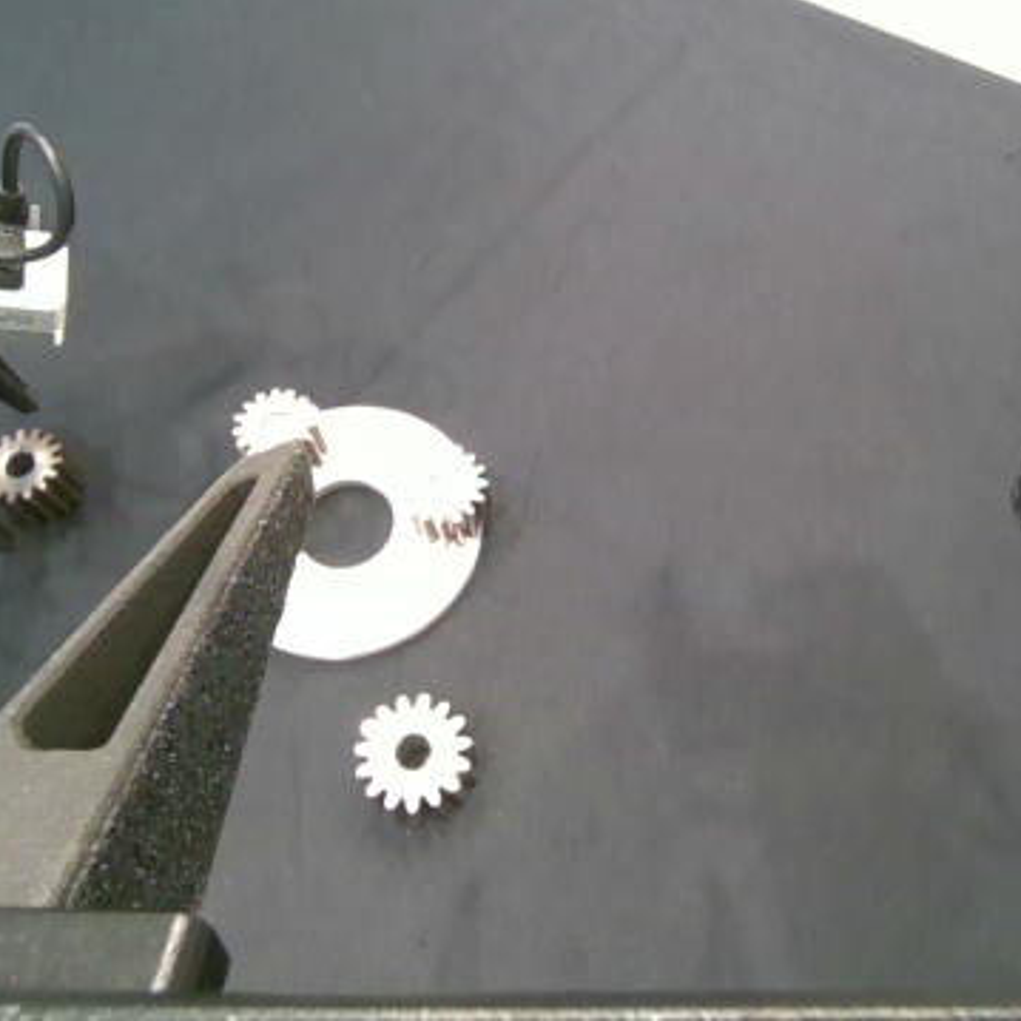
distance camera to the star-toothed silver larger gear seen at (447, 496):
18in
the smaller gear seen at (416, 746) width estimate:
2in
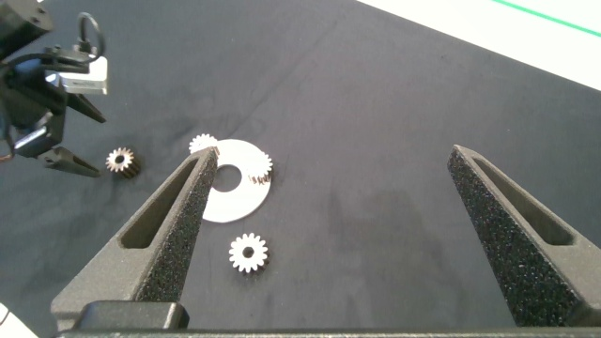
distance camera to the smaller gear seen at (249, 253):
17in
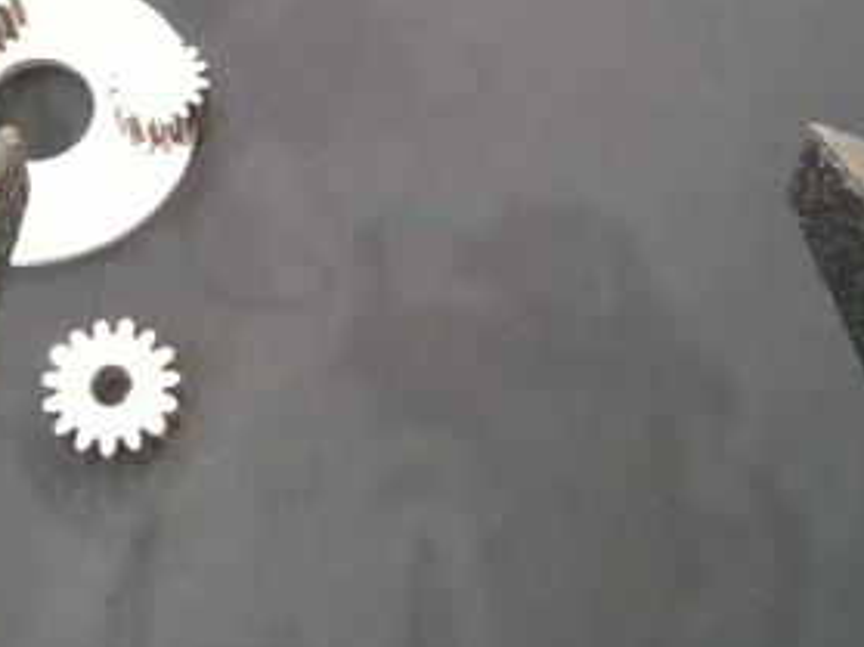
distance camera to the star-toothed silver larger gear seen at (113, 403):
16in
